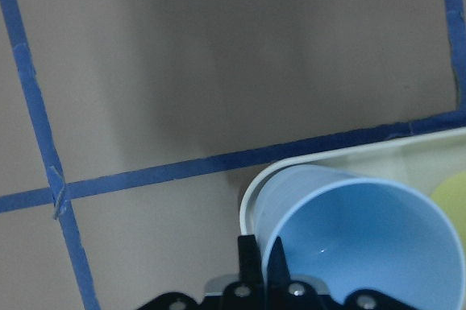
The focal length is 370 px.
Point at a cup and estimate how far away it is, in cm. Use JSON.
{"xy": [355, 232], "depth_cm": 19.7}
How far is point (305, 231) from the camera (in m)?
0.208
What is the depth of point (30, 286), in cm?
22.8
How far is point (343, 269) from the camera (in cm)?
19.1
